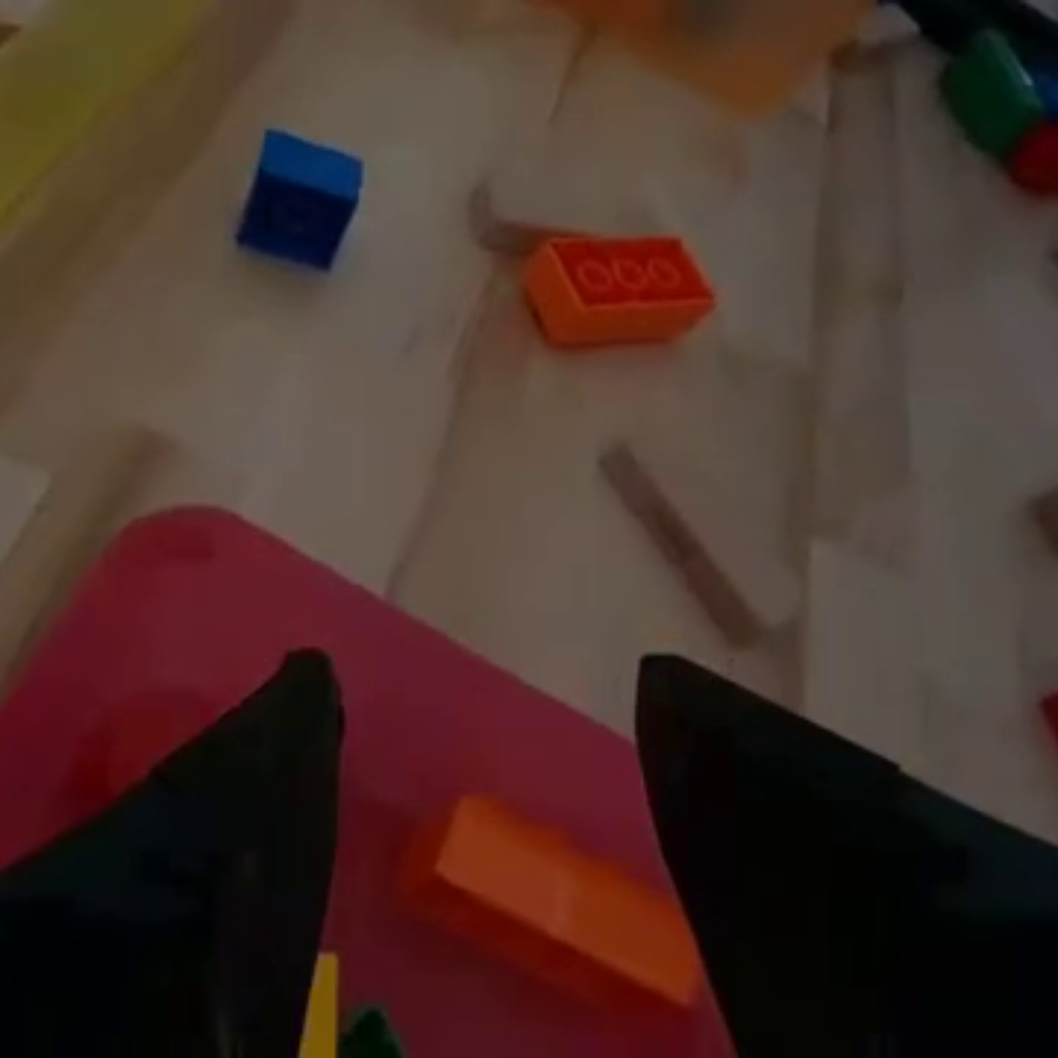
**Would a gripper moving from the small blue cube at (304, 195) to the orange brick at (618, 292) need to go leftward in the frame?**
No.

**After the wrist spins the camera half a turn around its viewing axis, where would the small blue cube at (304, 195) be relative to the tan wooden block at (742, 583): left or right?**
Right.

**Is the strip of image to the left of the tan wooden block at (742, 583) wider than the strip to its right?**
Yes.

